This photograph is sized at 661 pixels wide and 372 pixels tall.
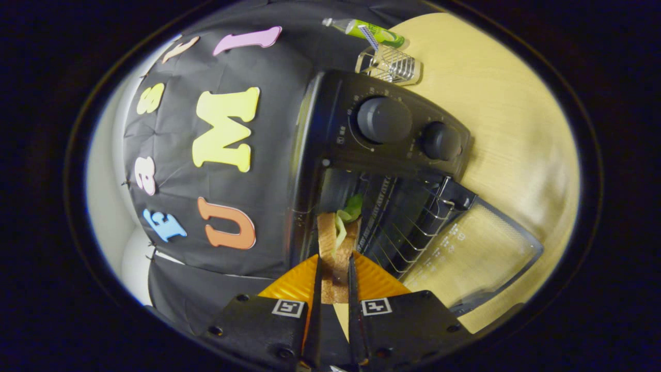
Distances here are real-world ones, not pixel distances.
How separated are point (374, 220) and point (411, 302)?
269 mm

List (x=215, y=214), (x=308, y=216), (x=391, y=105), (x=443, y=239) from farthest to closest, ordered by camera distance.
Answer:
(x=215, y=214) > (x=443, y=239) > (x=308, y=216) > (x=391, y=105)

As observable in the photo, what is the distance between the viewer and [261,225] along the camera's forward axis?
639 mm

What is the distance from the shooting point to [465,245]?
0.16 metres

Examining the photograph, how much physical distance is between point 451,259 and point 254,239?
73.7 centimetres

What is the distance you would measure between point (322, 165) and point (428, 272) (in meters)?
0.25

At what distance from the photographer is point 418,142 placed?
126 millimetres

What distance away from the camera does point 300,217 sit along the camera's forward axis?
0.13 m

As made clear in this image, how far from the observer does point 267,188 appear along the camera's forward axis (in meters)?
0.59

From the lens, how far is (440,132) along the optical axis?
115 mm

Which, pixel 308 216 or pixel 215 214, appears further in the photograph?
pixel 215 214

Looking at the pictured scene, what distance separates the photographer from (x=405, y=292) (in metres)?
0.07

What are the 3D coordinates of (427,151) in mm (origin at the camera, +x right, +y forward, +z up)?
(83, 129, 38)

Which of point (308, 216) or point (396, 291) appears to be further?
point (308, 216)

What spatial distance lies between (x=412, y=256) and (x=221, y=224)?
757mm

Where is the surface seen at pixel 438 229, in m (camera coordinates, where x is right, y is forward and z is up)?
(0.132, 0.177, -0.061)

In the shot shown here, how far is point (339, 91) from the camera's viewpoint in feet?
0.30

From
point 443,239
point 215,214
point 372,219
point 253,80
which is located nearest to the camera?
point 443,239

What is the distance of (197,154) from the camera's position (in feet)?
1.60

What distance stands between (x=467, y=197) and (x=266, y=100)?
62.2 centimetres

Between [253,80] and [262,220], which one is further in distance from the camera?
[262,220]

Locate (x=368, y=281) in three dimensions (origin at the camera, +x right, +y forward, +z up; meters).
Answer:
(0.021, 0.087, -0.067)

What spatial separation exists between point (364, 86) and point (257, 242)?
0.77 metres
